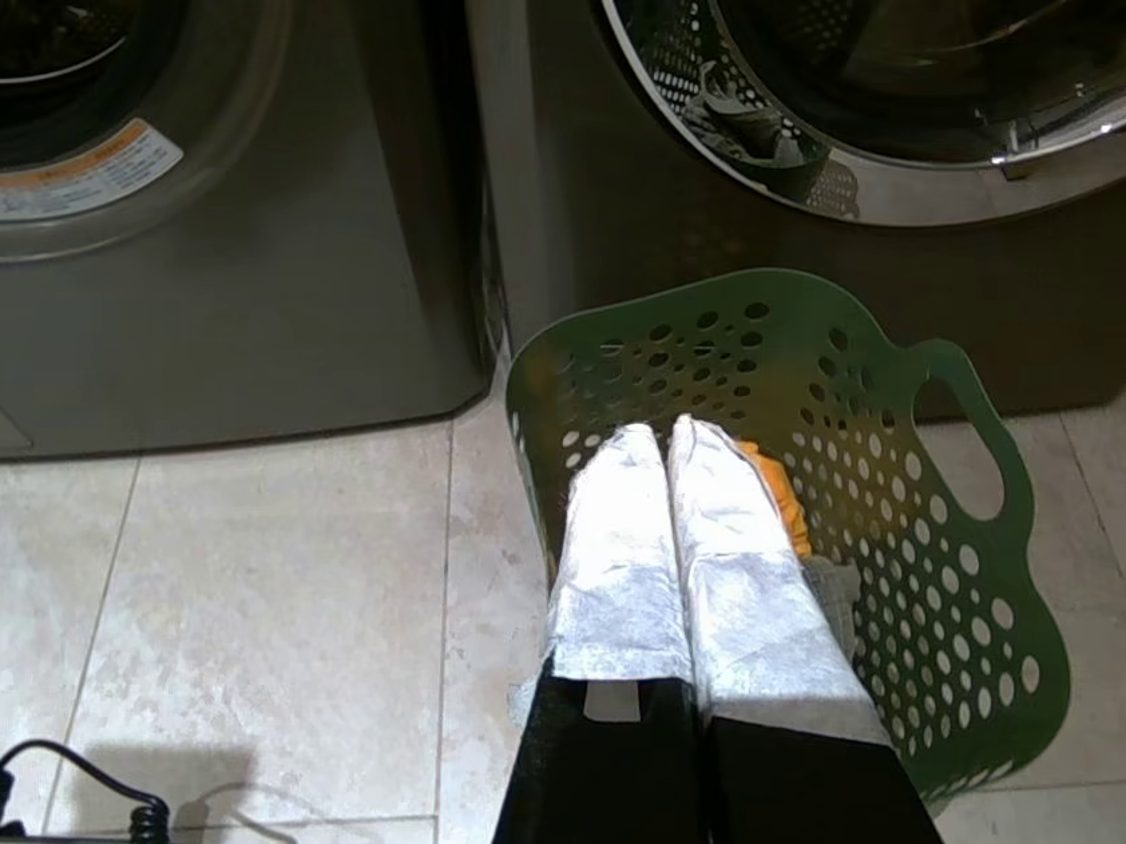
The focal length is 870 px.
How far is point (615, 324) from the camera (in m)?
0.636
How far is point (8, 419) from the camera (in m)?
0.837
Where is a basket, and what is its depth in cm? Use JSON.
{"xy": [910, 535], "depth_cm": 61.5}
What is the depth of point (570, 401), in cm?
67.8
